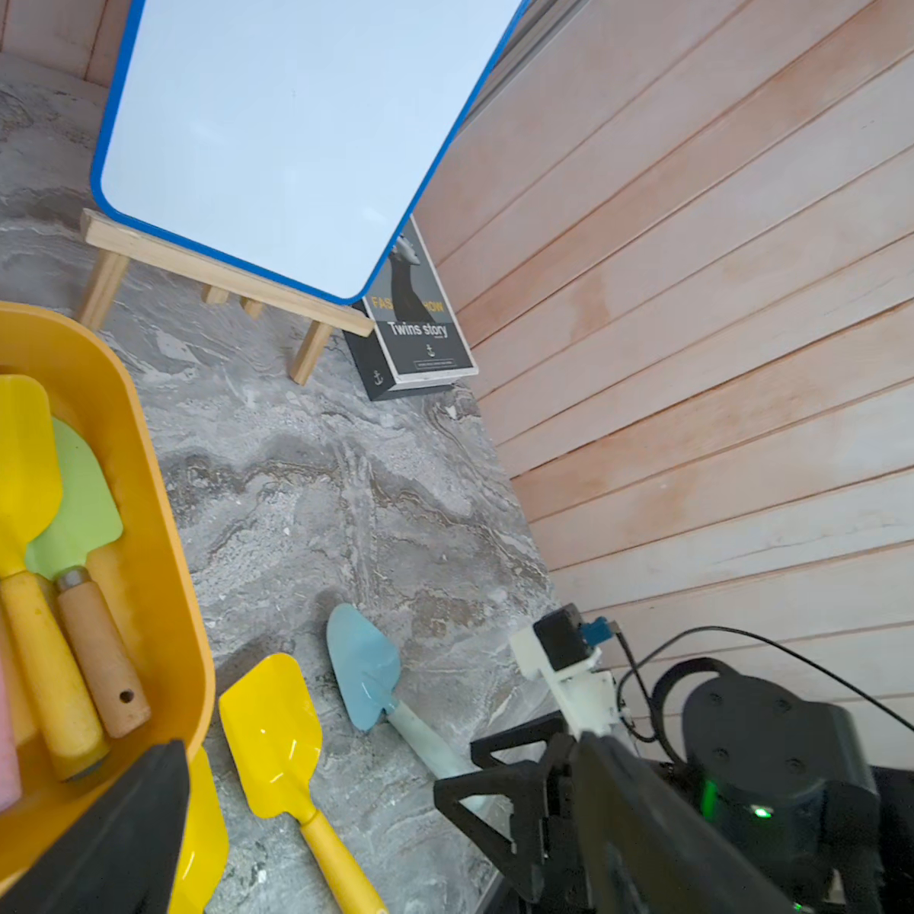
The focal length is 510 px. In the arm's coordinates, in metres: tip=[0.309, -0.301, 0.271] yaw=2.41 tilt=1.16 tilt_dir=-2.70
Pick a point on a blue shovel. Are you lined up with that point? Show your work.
Blue shovel: at (361, 652)
Going straight down, the gripper lands at: (55, 779)
Error right in the picture ≈ 0.196 m
Error up in the picture ≈ 0.085 m
Picture right, in the arm's axes = (cos(yaw), sin(yaw)) = (cos(2.41), sin(2.41)) = (-0.744, 0.668)
Picture up, in the arm's axes = (-sin(yaw), cos(yaw)) = (-0.668, -0.744)
Move = error right × picture right + error up × picture up = 0.196 × (-0.744, 0.668) + 0.085 × (-0.668, -0.744) = (-0.203, 0.068) m
Goal = tip + move = (0.309, -0.301) + (-0.203, 0.068) = (0.106, -0.233) m
Distance to move = √((-0.203)² + 0.068²) = 0.214 m
Lined up (within 0.02 m)? 0.214 ≥ 0.02, so no
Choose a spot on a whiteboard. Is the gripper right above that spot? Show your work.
Whiteboard: at (285, 112)
Going straight down, the gripper lands at: (55, 779)
Error right in the picture ≈ -0.007 m (measured in the arm's xy plane; from this camera angle, the point appears right of the landing spot)
Error up in the picture ≈ 0.323 m
Picture right, in the arm's axes = (cos(yaw), sin(yaw)) = (cos(2.41), sin(2.41)) = (-0.744, 0.668)
Picture up, in the arm's axes = (-sin(yaw), cos(yaw)) = (-0.668, -0.744)
Move = error right × picture right + error up × picture up = -0.007 × (-0.744, 0.668) + 0.323 × (-0.668, -0.744) = (-0.211, -0.245) m
Goal = tip + move = (0.309, -0.301) + (-0.211, -0.245) = (0.098, -0.546) m
Distance to move = √((-0.211)² + (-0.245)²) = 0.323 m
Lined up (within 0.02 m)? 0.323 ≥ 0.02, so no
